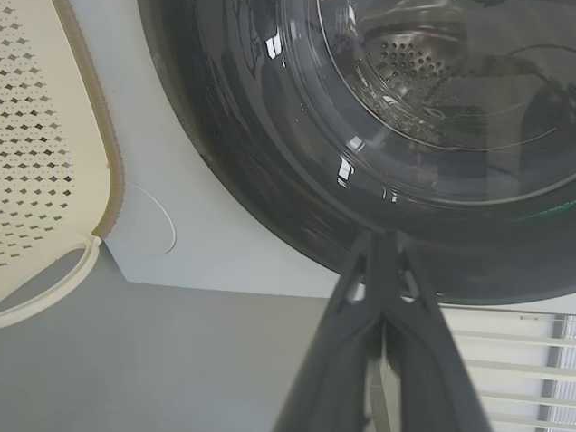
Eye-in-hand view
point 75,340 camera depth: 60.4 centimetres.
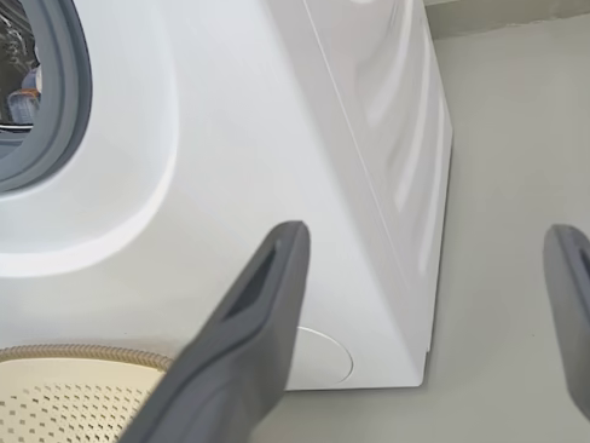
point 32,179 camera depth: 49.7 centimetres.
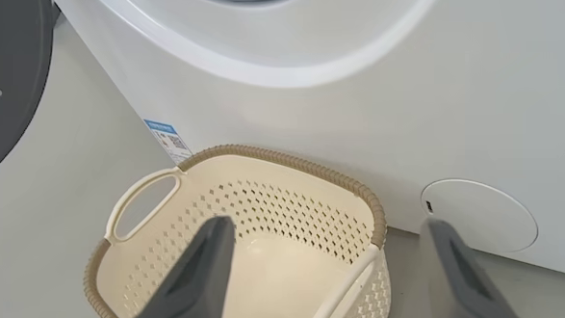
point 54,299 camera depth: 68.7 centimetres.
